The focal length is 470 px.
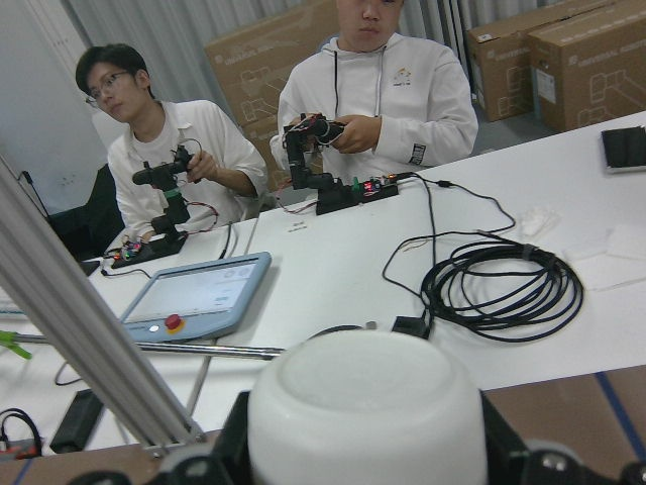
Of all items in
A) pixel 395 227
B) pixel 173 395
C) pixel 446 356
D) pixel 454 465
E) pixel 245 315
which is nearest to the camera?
pixel 454 465

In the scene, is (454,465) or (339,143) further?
(339,143)

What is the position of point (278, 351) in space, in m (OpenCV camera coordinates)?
(-0.073, 0.168, 0.725)

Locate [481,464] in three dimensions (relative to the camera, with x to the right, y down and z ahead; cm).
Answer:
(3.9, 5.5, 11.7)

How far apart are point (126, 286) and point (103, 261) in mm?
212

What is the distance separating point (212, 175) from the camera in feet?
4.265

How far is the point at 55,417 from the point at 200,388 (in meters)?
0.273

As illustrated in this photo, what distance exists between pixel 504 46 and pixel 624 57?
60.8cm

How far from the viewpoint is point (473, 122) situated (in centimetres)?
132.4

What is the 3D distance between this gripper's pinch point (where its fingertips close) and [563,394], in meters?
0.400

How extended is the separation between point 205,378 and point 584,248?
0.643 meters

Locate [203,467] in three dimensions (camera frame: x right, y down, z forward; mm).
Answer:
(-28, 51, 107)

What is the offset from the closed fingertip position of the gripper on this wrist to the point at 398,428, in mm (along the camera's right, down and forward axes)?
(4, -17, -58)

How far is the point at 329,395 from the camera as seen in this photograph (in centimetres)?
11.5

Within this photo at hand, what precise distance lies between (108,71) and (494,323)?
46.88 inches

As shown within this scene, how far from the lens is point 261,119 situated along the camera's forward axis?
282.9 cm

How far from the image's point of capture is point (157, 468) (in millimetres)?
550

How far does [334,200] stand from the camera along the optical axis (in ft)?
3.580

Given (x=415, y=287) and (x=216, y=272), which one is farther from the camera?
(x=216, y=272)

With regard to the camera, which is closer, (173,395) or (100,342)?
(100,342)

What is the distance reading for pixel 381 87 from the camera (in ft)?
4.214

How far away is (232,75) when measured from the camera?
8.844ft

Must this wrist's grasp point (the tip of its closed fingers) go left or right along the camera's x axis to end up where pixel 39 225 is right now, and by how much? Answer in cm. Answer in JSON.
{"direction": "left", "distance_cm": 25.4}

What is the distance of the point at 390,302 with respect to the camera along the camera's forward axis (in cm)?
78.1

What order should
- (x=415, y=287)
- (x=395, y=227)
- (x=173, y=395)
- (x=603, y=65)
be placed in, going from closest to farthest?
(x=173, y=395)
(x=415, y=287)
(x=395, y=227)
(x=603, y=65)

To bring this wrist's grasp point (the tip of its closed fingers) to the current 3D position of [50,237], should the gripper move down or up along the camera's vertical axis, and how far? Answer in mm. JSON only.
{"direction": "up", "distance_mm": 62}

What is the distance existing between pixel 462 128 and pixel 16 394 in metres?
1.220
